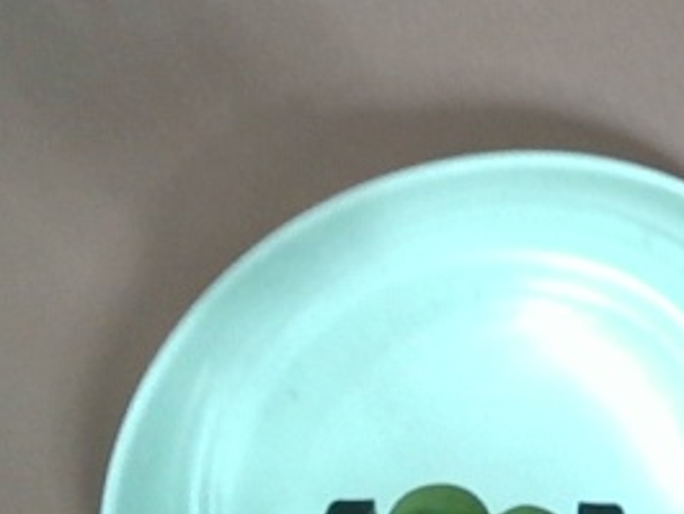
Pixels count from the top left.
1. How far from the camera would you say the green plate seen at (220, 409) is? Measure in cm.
25.7 centimetres.
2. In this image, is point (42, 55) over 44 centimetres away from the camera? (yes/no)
No.
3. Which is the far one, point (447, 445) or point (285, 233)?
Point (447, 445).
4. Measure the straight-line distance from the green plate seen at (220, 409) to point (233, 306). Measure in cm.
3.3 centimetres.
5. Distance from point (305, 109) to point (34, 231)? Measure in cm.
7.1 centimetres.
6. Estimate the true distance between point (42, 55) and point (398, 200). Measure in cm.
9.0 centimetres.
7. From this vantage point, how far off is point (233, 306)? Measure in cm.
23.8 centimetres.
